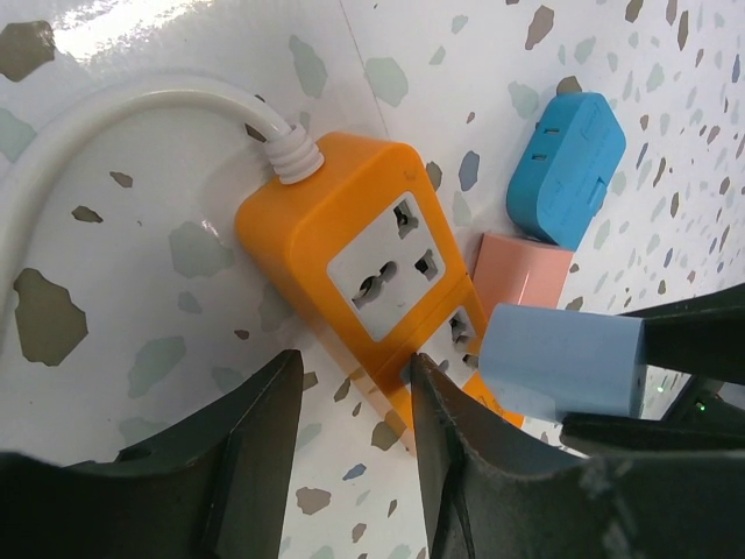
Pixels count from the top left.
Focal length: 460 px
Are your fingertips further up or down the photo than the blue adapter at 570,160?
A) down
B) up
A
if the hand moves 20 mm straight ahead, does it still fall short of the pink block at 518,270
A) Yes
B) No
A
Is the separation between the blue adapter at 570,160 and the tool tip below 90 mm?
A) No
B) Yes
A
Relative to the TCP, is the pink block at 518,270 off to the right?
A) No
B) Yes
B
